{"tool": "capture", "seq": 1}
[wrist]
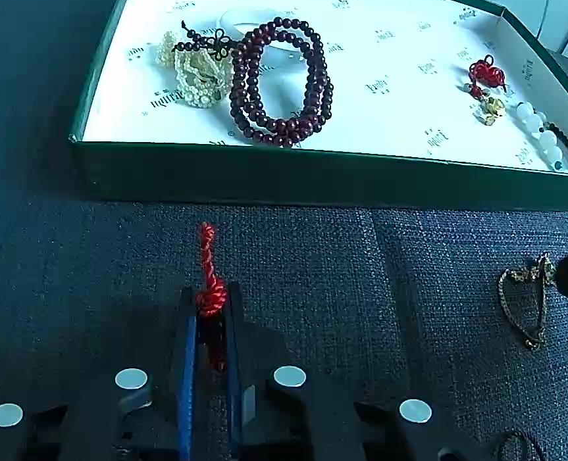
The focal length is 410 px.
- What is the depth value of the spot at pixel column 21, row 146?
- 15.9 cm
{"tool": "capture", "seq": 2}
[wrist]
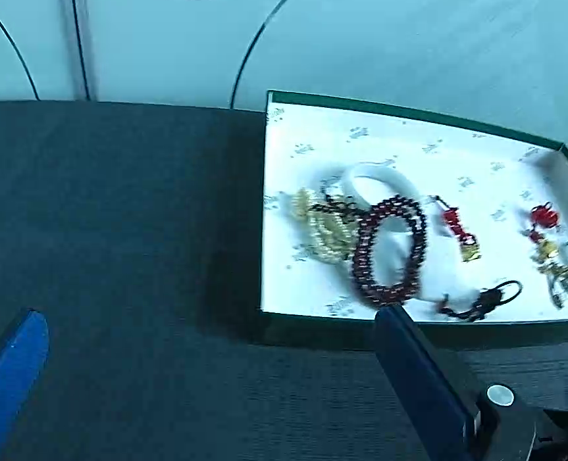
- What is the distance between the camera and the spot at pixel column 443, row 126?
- 34.8 cm
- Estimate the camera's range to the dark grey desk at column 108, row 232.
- 24.3 cm
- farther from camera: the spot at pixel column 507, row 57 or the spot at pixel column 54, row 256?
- the spot at pixel column 507, row 57
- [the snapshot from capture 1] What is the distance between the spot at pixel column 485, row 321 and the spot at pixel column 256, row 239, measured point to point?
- 10.8 cm
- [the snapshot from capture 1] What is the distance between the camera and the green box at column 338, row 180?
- 15.8 cm
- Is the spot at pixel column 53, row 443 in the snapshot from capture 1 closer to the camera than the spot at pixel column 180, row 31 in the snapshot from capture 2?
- yes
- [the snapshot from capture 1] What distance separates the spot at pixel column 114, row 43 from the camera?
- 17.3 cm
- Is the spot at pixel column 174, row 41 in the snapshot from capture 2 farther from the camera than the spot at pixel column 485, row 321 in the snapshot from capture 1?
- yes
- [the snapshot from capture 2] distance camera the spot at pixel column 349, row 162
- 32.9 cm
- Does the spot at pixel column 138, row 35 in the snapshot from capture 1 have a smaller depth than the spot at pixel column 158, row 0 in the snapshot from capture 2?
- yes
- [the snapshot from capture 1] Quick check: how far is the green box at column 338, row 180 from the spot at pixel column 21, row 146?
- 14.7 cm
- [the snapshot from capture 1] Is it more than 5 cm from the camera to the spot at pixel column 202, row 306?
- yes
